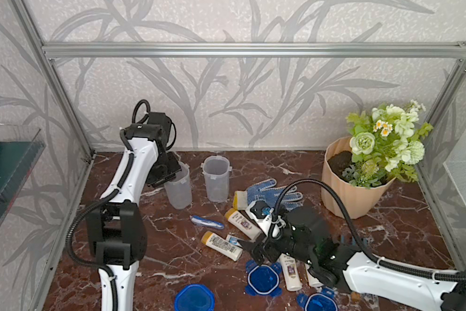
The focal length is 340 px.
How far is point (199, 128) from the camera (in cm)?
120.2
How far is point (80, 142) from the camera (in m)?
1.173
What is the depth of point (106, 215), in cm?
65.3
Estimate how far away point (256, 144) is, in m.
1.259
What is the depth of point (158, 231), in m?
1.023
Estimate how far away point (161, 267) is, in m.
0.952
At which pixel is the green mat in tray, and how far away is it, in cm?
(5, 165), 77.7 cm
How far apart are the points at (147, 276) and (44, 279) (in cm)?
30.5
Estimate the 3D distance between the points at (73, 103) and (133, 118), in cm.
29.5
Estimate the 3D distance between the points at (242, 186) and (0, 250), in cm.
67.9
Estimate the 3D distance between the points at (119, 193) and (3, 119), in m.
0.439
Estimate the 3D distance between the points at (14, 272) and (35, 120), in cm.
41.5
